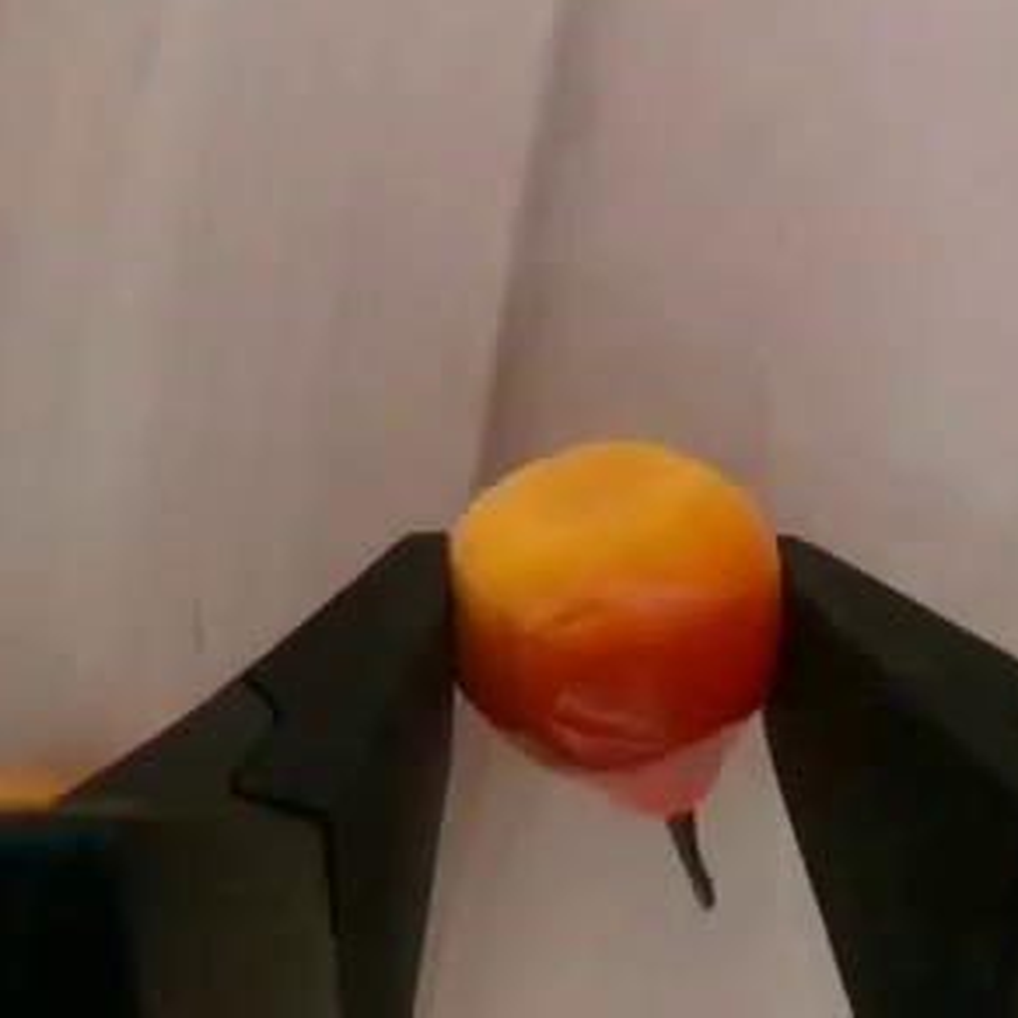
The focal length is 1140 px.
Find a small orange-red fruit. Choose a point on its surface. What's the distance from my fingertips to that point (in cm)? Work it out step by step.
Where the fingertips would meet: pixel (611, 597), depth: about 11.0 cm
Small orange-red fruit: pixel (613, 599), depth: about 8.5 cm
Ahead = object depth - fingertip depth = 8.5 - 11.0 = -2.5 cm
Right of the fingertips: about -0.2 cm
Down from the fingertips: about -0.4 cm
Straight-line distance = sqrt(ahead^2 + right^2 + down^2) = sqrt((-2.5)^2 + (-0.2)^2 + (-0.4)^2) = 2.5 cm
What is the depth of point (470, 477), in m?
0.133
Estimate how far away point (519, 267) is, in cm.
13.2
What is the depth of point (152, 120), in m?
0.132
